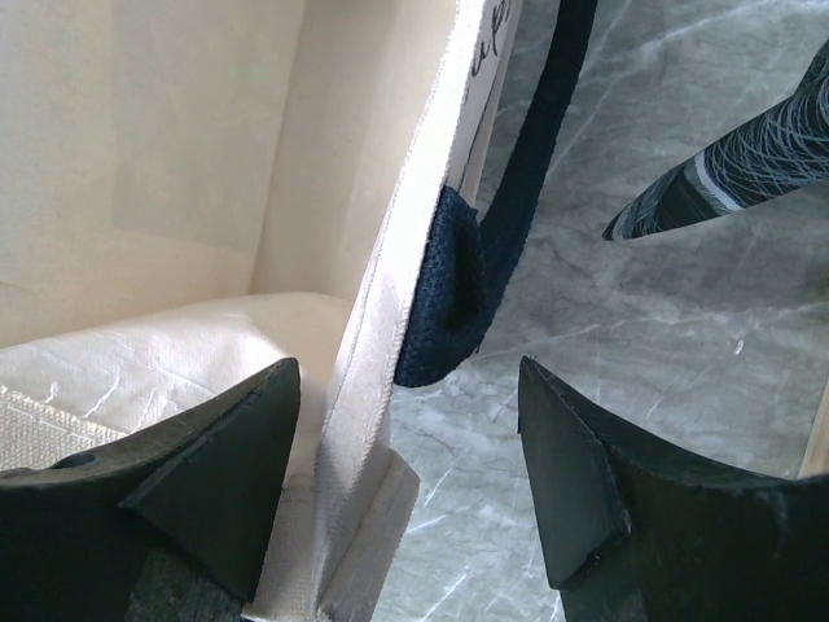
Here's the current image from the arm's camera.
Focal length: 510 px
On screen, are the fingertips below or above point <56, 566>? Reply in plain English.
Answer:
The fingertips appear above point <56, 566> in the image.
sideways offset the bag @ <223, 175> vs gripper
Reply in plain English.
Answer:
Centering the tool tip on the bag @ <223, 175> calls for a sideways translation of 10.9 cm to the left.
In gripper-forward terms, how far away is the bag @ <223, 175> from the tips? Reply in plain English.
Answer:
For the fingertips to be even with the bag @ <223, 175>, the arm must advance 15.8 cm.
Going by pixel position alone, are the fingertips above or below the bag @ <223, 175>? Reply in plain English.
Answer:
The fingertips appear below the bag @ <223, 175> in the 2D image.
